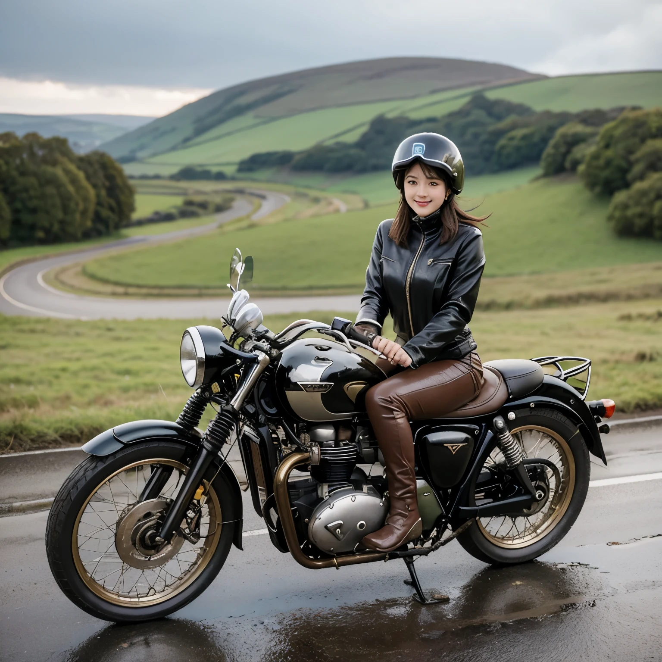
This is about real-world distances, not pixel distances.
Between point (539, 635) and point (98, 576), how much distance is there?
2.21m

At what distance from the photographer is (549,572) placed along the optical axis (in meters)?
4.03

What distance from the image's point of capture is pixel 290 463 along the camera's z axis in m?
3.28

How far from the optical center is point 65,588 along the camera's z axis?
3275mm

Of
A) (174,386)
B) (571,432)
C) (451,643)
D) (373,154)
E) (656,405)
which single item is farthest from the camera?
(373,154)

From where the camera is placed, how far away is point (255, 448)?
11.1 feet

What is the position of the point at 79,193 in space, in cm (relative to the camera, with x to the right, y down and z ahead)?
(-1460, -798, 4125)

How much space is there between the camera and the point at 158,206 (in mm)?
55250

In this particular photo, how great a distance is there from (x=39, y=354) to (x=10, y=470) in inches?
503

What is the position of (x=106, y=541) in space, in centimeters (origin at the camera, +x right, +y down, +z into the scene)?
(-131, 123, 416)

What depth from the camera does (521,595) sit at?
12.4 ft

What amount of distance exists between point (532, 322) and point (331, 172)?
49.2 metres

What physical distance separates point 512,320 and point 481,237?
60.1 ft

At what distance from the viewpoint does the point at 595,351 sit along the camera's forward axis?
41.9 feet

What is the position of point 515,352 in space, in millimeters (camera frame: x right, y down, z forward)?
(3484, 411, 13430)

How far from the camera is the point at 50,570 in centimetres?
375

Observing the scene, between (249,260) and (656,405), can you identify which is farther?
(656,405)

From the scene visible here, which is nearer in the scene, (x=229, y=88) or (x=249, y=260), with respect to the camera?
(x=249, y=260)

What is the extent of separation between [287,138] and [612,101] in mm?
29898

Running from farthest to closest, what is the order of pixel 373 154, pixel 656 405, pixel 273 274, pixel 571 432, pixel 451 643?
pixel 373 154 > pixel 273 274 > pixel 656 405 > pixel 571 432 > pixel 451 643

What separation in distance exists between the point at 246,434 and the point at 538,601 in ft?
5.82

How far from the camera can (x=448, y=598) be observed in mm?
3695

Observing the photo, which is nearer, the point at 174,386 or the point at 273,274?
the point at 174,386
